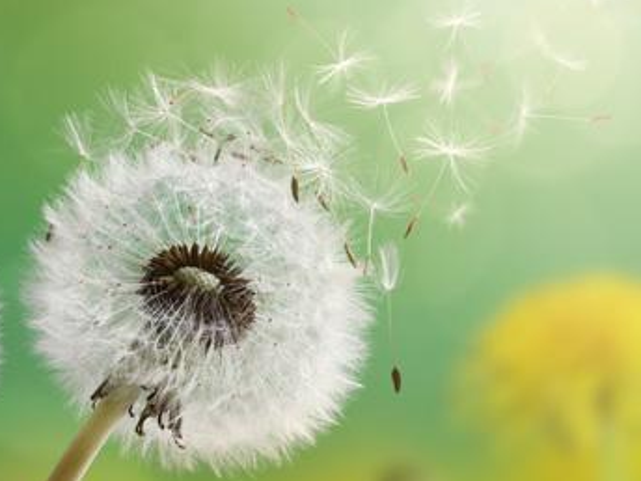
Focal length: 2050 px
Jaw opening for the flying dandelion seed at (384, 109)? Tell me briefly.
The flying dandelion seed at (384, 109): about 8 mm.

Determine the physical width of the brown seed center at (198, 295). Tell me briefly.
Around 14 mm, I'd say.

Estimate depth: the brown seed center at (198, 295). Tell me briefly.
About 246 mm.

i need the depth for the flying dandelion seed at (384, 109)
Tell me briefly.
It's roughly 270 mm from the lens.

